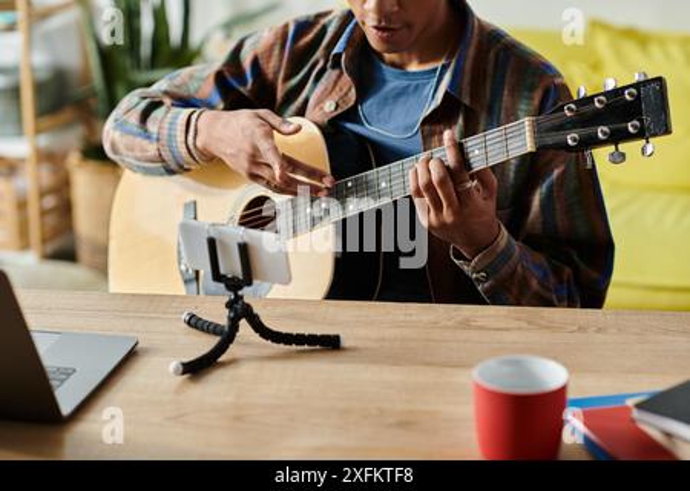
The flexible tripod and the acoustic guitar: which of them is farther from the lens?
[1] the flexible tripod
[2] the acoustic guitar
2
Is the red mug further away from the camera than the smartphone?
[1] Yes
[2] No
2
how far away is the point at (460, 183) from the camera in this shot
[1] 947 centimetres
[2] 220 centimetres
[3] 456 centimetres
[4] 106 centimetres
2
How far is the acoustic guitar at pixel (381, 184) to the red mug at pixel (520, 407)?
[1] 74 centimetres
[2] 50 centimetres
1
